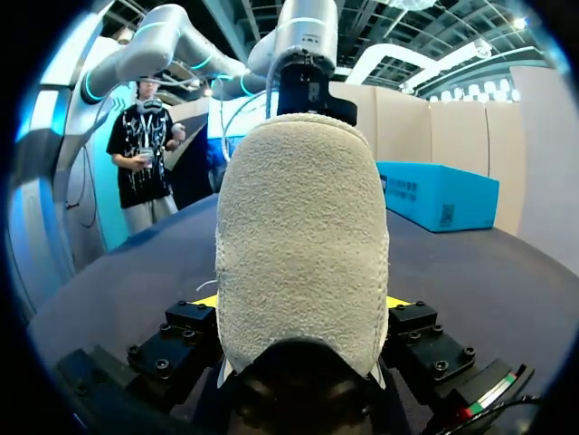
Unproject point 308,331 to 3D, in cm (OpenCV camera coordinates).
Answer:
(0.2, 3.5, 5.4)

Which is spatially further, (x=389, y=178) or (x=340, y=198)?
(x=389, y=178)

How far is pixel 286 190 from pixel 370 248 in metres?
0.036

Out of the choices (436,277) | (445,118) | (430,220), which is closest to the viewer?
(436,277)

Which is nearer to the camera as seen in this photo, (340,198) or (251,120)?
(340,198)

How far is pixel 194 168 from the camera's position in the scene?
1.651 meters

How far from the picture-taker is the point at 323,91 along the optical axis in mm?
194

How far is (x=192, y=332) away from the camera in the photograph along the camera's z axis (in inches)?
2.47

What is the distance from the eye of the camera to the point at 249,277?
61 millimetres

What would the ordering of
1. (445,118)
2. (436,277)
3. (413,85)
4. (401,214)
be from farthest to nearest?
(413,85) → (445,118) → (401,214) → (436,277)

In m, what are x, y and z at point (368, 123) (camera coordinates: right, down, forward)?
(0.712, -1.066, 1.765)

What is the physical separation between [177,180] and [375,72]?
526.2 centimetres

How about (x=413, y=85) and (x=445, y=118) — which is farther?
(x=413, y=85)

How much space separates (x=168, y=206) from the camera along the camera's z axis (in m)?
1.028

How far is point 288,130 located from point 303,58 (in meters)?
0.198

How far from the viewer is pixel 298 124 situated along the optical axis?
66 mm

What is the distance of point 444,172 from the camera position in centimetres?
29.4

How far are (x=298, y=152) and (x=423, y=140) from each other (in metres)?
2.469

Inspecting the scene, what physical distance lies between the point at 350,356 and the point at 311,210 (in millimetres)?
54

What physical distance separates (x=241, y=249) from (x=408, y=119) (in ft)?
7.895

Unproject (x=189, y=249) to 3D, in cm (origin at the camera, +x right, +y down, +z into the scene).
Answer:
(-17.5, 4.1, 25.8)

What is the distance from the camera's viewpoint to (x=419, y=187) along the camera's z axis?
1.225 ft

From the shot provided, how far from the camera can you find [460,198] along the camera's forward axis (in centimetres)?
31.3
